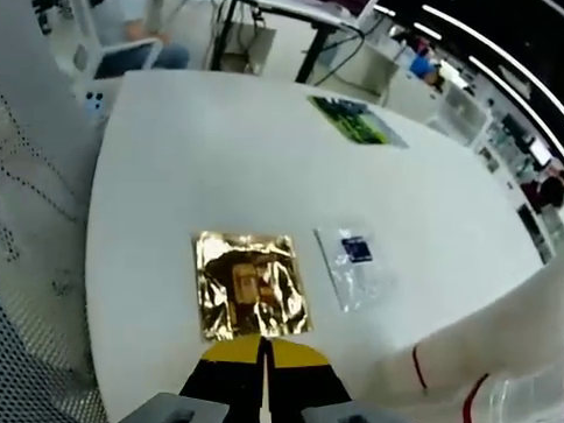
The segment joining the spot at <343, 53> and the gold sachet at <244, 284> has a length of 3612 millimetres.
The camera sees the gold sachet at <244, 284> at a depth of 137 millimetres.
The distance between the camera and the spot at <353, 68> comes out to 2940 millimetres.
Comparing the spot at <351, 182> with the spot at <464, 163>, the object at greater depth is the spot at <464, 163>.
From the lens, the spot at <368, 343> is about 139 millimetres away.
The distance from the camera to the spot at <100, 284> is 104 millimetres.
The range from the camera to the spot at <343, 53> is 2832 millimetres.
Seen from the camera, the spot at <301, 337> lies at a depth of 129 millimetres.
